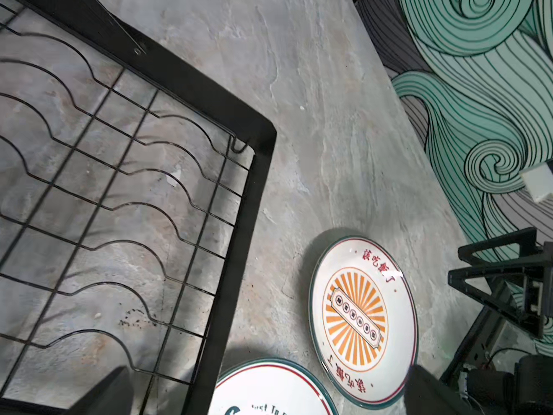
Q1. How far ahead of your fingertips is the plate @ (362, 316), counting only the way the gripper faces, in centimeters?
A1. About 22.2 cm.

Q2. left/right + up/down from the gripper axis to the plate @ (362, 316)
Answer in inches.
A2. Shift 5.0 in to the right and 8.0 in down.

